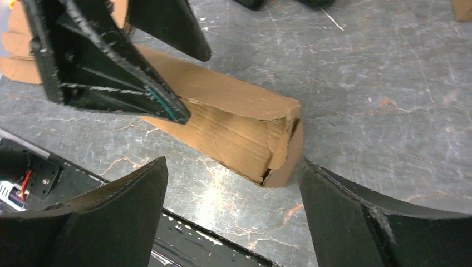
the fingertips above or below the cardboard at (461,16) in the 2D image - Below.
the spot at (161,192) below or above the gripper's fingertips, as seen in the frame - Below.
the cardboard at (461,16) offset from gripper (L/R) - 0.314 meters right.
